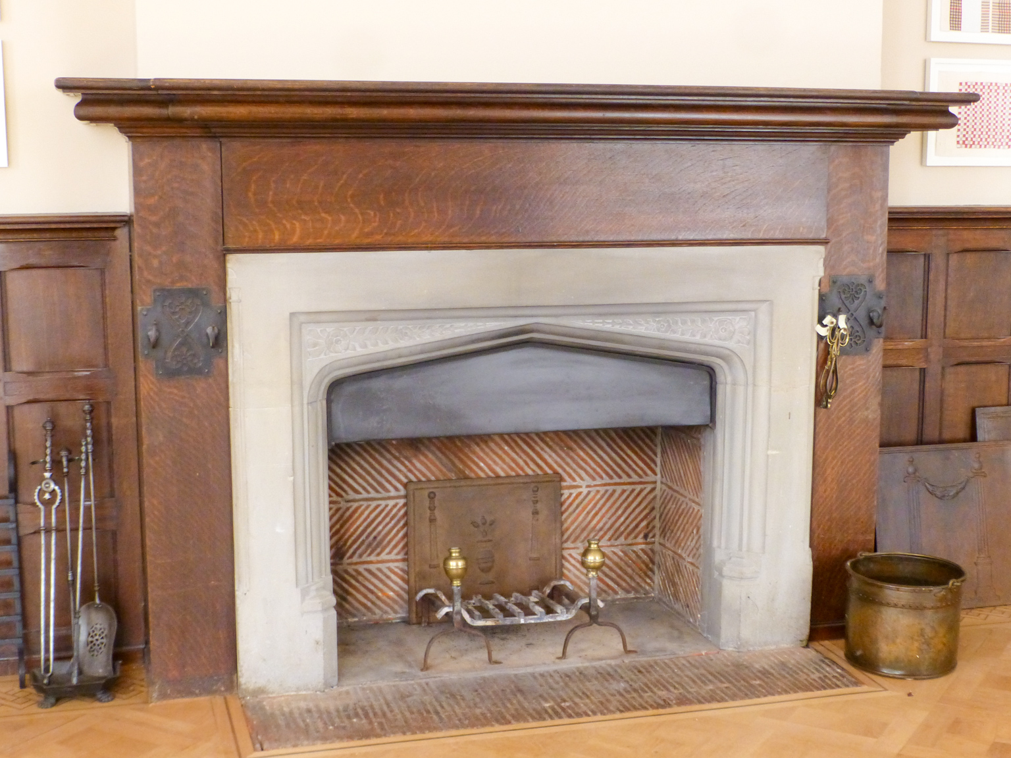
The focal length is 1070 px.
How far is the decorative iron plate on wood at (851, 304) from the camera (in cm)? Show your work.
Edges: (851, 275), (851, 354)
True size ≈ 29.3 cm
Size in the image = 354 − 275 = 79 px
Distance = focal length × true size / size in the image = 1070 × 29.3 / 79 = 396.8 cm
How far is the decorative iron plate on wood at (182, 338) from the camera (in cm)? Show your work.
Edges: (182, 287), (182, 376)
True size ≈ 28.2 cm
Size in the image = 376 − 287 = 89 px
Distance = focal length × true size / size in the image = 1070 × 28.2 / 89 = 339.0 cm
